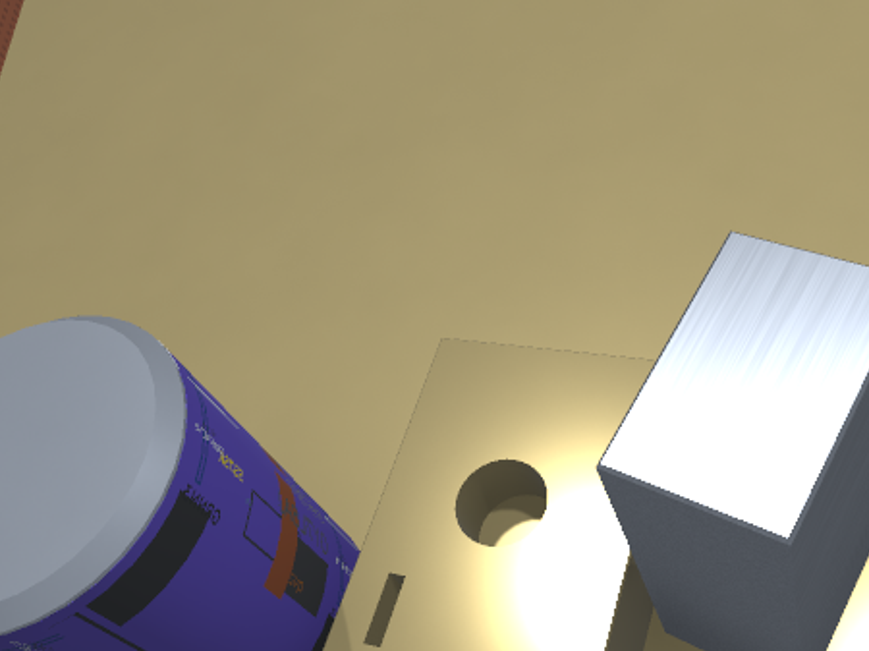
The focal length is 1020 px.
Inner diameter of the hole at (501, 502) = 0.9 in
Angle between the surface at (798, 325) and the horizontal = 0 degrees
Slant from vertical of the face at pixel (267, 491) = 0 degrees
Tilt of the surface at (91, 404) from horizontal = 0 degrees
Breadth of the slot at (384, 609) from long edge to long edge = 0.2 in
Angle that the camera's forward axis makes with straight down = 41 degrees
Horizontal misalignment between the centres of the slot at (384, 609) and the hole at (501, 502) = 1.5 in
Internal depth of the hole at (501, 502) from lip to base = 0.8 in
